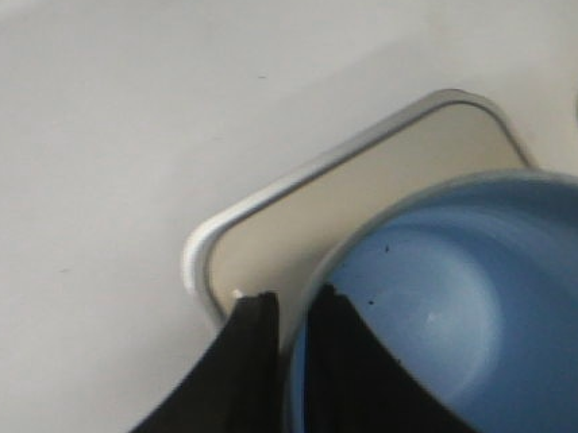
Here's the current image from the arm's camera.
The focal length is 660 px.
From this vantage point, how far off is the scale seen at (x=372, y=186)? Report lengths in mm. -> The depth is 256mm.
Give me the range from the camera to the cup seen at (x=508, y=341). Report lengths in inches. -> Around 7.2in.
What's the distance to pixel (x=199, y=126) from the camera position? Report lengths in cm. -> Somewhere near 29.1cm.
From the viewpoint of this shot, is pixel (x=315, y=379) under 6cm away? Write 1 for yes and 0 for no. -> 0
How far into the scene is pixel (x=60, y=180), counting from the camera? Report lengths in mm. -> Depth: 283mm.
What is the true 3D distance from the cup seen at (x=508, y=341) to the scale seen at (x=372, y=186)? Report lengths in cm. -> Close to 9.0cm.
